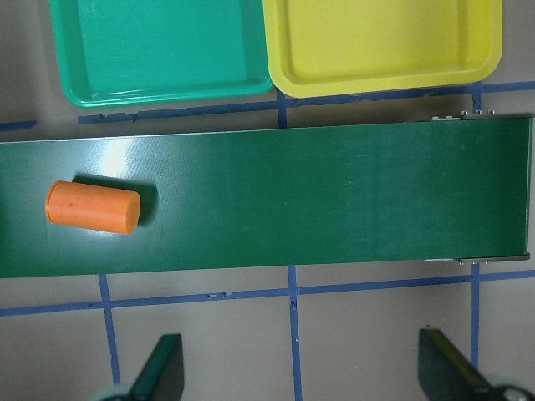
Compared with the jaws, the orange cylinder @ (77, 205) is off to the left.
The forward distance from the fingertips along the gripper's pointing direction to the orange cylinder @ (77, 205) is 24 cm.
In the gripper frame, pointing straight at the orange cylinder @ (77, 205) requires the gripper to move up.
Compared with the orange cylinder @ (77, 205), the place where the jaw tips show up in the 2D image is lower.
